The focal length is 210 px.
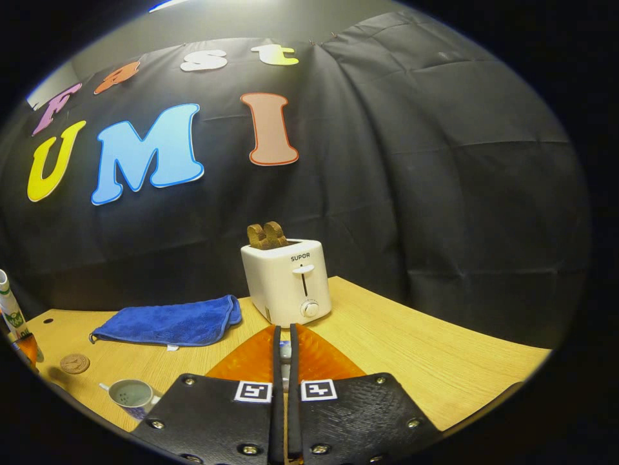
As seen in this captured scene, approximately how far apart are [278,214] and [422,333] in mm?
500

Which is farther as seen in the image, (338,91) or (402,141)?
(338,91)

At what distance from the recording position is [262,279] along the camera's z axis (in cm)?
33.5

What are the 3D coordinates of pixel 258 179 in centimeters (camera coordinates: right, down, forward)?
(-14.4, -17.5, 57.0)

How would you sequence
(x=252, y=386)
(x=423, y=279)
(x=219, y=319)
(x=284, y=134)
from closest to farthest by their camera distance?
(x=252, y=386) → (x=219, y=319) → (x=423, y=279) → (x=284, y=134)

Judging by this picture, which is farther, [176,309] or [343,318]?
[176,309]

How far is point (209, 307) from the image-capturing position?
1.295ft

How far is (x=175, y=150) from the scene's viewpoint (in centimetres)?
44.6

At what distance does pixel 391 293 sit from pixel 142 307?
2.253ft

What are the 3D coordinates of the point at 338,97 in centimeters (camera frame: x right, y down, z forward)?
(13.1, -56.9, 61.8)

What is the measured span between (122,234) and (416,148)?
82.2cm

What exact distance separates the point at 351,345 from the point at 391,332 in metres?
0.06

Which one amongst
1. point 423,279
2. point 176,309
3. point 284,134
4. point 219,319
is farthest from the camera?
point 284,134

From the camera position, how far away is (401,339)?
23.0cm

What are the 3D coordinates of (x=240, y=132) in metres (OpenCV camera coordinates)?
(-0.201, -0.354, 0.540)

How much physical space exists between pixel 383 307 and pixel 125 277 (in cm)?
64.2

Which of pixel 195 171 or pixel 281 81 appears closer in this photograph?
pixel 195 171

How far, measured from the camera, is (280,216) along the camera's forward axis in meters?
0.60

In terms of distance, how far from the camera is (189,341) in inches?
10.39

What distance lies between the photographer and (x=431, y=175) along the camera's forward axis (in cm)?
42.9

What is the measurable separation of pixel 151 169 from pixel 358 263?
68.3cm

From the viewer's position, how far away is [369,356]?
0.21m

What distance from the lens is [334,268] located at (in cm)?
64.1
